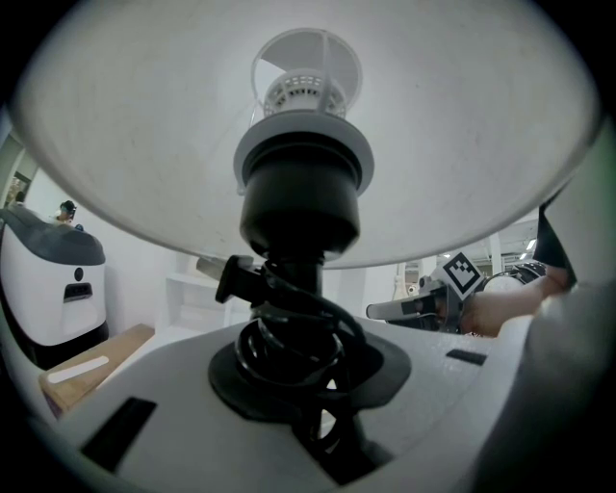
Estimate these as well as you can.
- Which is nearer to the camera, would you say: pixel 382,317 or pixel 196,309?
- pixel 382,317
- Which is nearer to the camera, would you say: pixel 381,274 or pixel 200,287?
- pixel 200,287
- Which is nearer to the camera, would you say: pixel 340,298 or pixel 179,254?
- pixel 179,254
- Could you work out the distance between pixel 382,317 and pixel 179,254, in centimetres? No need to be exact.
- roughly 75 centimetres
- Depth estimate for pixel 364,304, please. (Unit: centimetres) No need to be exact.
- roughly 80 centimetres
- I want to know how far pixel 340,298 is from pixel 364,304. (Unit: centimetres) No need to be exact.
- roughly 21 centimetres
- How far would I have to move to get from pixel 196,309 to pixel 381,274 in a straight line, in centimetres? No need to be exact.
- roughly 142 centimetres
